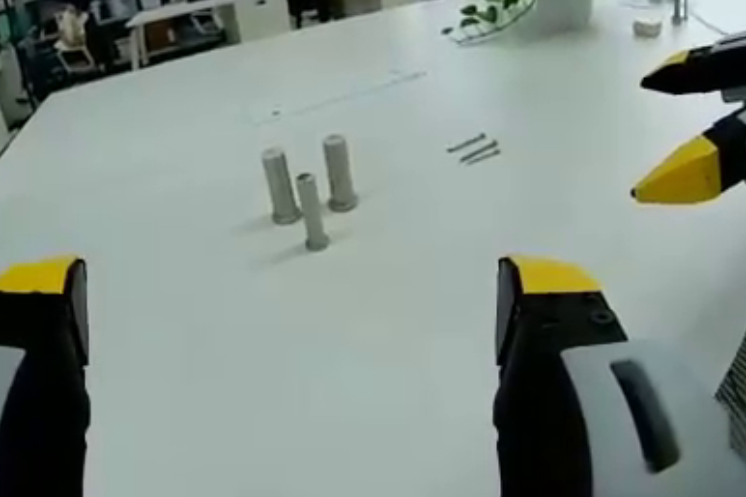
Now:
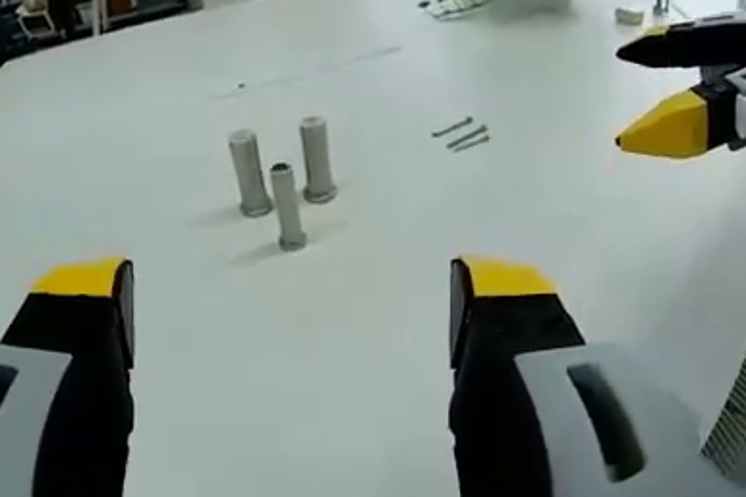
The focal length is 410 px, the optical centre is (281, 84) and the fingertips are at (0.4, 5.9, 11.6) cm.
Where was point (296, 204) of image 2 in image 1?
[318, 210]
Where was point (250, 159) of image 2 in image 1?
[280, 173]
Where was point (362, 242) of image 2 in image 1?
[379, 243]
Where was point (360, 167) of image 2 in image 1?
[382, 179]
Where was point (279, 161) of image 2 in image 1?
[302, 172]
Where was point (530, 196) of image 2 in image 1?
[536, 202]
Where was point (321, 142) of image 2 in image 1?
[343, 157]
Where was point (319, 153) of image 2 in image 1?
[341, 167]
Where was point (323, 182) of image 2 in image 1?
[345, 193]
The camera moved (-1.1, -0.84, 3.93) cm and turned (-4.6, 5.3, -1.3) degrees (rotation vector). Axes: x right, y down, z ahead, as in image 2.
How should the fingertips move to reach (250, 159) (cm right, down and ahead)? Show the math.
Match in image 1: (280, 173)
Lens distortion: small
Without the rotation = (280, 173) rotated by (4.6, -5.3, 1.3) degrees = (241, 139)
Parallax in y = 139 - 159 = -20 px
Pixels from centre = 139 - 84 = 55 px
Depth = (focal length × move down - pixels from centre × move ahead) / parallax = (410 × (-0.84) - 55 × 3.93) / (-20) = (-344.4 - 216.15) / (-20) = -560.55 / (-20) = 28.0 cm
Right of the camera = (x - centre x) × depth / focal length = (250 - 281) × 28.0 / 410 = -2.1 cm
Down from the camera = (y - centre y) × depth / focal length = (159 - 84) × 28.0 / 410 = 5.1 cm
From the fingertips = (right, down, depth) - fingertips = (-2.1, 5.1, 28.0) - (0.4, 5.9, 11.6) = (-2.5, -0.8, 16.4) cm
Between the fingers? no
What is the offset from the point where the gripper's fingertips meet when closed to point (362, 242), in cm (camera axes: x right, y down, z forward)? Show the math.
Match in image 1: (379, 243)
Lens distortion: too large to triangulate
Depth by eye ≈ 25.7 cm
Right of the camera ≈ 5.4 cm
Down from the camera ≈ 10.7 cm
From the fingertips = (right, down, depth) - fingertips = (5.4, 10.7, 25.7) - (0.4, 5.9, 11.6) = (5.0, 4.8, 14.1) cm
Between the fingers? no
